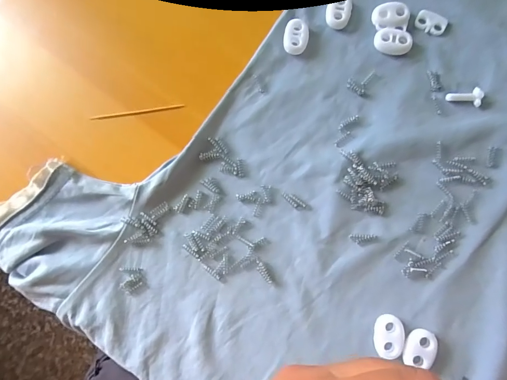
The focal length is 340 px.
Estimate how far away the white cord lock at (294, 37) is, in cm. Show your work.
Edge pixels: (296, 18), (296, 55)
True size: about 2.3 cm
Apparent size = 55 - 18 = 37 px
Depth = focal length * true size / apparent size = 340 * 2.3 / 37 = 21.1 cm
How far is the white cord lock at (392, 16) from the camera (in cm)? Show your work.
Edge pixels: (371, 16), (410, 16)
True size: about 2.4 cm
Apparent size = 410 - 371 = 39 px
Depth = focal length * true size / apparent size = 340 * 2.4 / 39 = 20.9 cm
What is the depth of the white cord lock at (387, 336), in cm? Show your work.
Edge pixels: (389, 314), (389, 359)
True size: about 2.5 cm
Apparent size = 359 - 314 = 45 px
Depth = focal length * true size / apparent size = 340 * 2.5 / 45 = 18.9 cm
